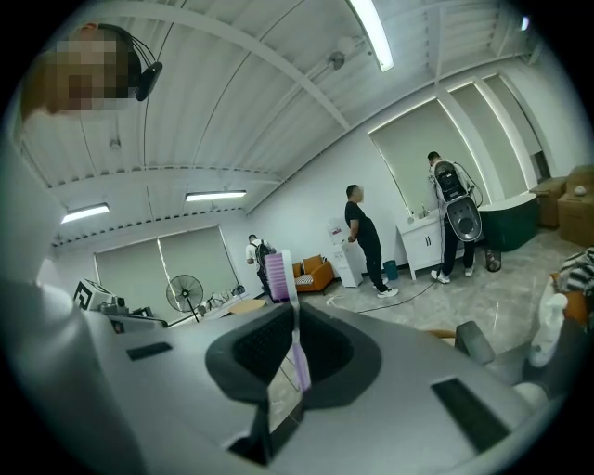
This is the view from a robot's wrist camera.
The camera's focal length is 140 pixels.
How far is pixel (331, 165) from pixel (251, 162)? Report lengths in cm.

About 155 centimeters.

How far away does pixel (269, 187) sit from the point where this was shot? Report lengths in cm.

About 348 centimeters.

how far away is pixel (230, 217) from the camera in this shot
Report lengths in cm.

About 412 centimeters.

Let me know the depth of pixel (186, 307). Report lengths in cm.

About 231 centimeters.

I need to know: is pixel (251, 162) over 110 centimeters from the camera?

Yes.

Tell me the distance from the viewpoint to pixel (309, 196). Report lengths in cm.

About 301 centimeters.

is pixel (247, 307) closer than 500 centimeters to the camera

Yes.

